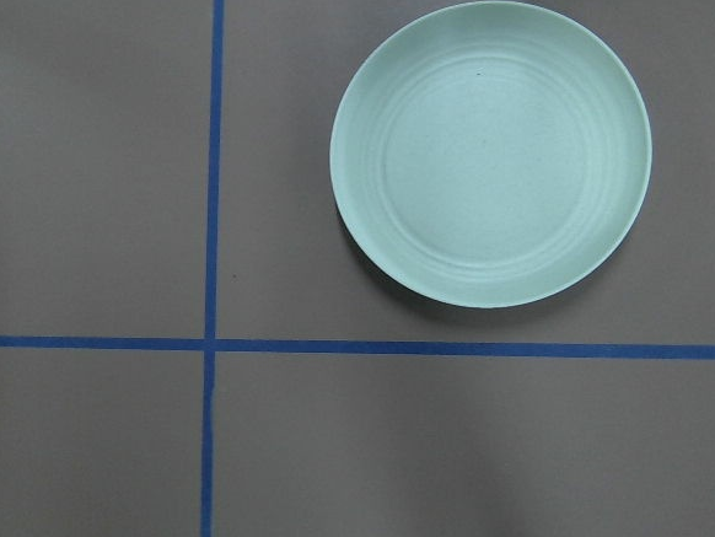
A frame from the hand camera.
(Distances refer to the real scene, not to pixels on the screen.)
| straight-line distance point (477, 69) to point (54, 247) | 39.9 centimeters |
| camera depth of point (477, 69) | 44.7 centimeters |
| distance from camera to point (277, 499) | 45.8 centimeters |
